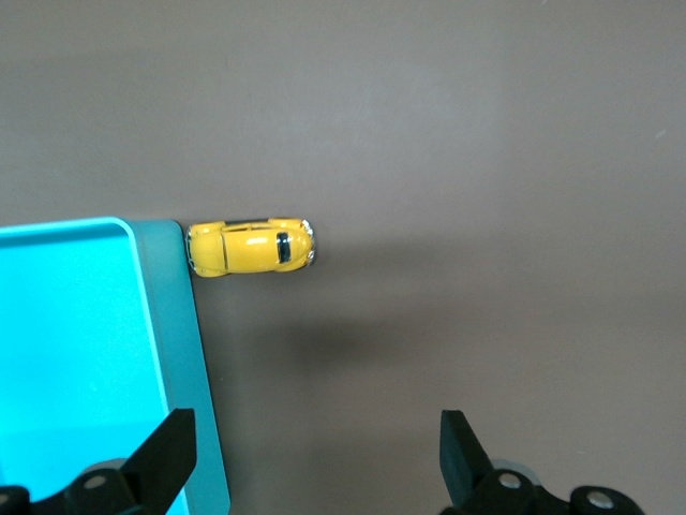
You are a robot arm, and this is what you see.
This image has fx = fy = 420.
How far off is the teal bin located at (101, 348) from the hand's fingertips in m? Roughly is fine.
0.32 m
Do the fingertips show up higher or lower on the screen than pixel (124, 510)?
higher
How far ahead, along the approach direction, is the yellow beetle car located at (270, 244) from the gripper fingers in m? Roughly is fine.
0.19 m
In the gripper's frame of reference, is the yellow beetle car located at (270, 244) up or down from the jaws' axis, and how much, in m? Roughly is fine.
0.06 m up
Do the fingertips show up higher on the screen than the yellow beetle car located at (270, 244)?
no
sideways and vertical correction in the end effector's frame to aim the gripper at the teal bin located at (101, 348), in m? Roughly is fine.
0.23 m to the left, then 0.04 m down
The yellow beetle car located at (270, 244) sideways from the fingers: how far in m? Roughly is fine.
0.05 m to the left
